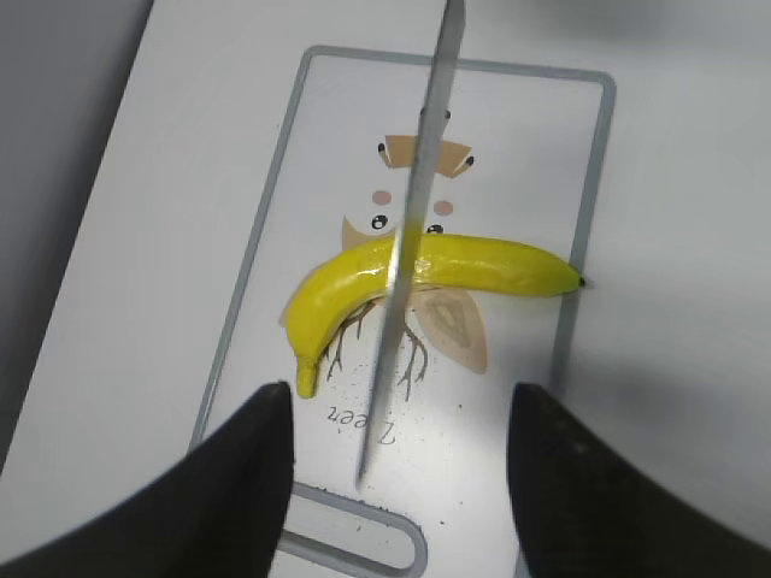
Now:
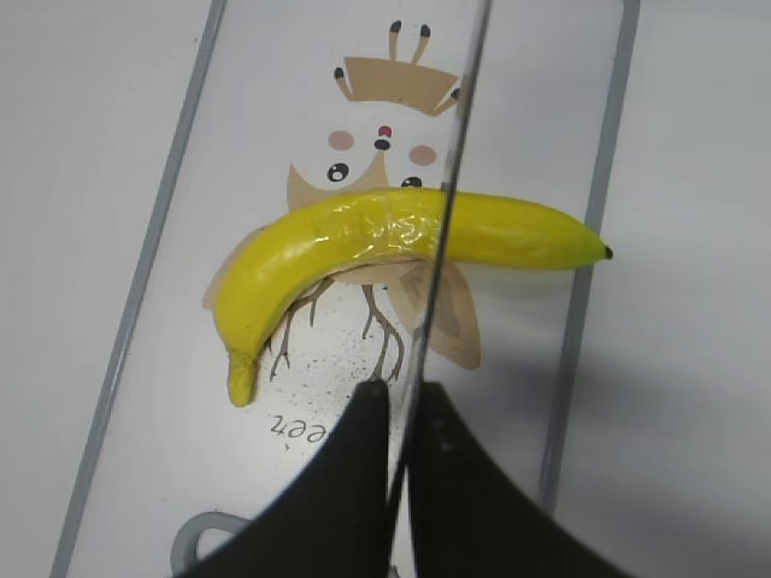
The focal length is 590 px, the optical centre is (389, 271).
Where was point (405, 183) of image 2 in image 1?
[429, 230]
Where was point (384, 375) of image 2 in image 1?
[413, 377]
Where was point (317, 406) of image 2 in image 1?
[362, 400]
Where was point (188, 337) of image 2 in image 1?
[268, 347]
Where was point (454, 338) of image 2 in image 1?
[466, 349]
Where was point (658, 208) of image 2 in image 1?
[631, 247]
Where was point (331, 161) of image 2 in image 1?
[374, 214]
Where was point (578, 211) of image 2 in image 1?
[565, 249]
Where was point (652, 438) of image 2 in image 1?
[626, 431]
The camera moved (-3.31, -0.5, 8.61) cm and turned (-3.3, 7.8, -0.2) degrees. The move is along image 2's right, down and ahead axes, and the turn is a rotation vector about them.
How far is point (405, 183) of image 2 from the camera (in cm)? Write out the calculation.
Match in image 1: (429, 230)
Lens distortion: small
Without the rotation = (429, 230) rotated by (3.3, -7.8, 0.2) degrees = (349, 196)
Parallax in x = 349 - 405 = -56 px
Pixels from centre = 349 - 389 = -40 px
Depth = (focal length × move right - pixels from centre × move ahead) / parallax = (590 × (-3.31) - (-40) × 8.61) / (-56) = (-1952.9 - (-344.4)) / (-56) = -1608.5 / (-56) = 28.7 cm
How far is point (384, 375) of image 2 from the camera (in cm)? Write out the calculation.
Match in image 1: (413, 377)
Lens distortion: small
Without the rotation = (413, 377) rotated by (3.3, -7.8, 0.2) degrees = (332, 342)
Parallax in x = 332 - 384 = -52 px
Pixels from centre = 332 - 389 = -57 px
Depth = (focal length × move right - pixels from centre × move ahead) / parallax = (590 × (-3.31) - (-57) × 8.61) / (-52) = (-1952.9 - (-490.77)) / (-52) = -1462.13 / (-52) = 28.1 cm
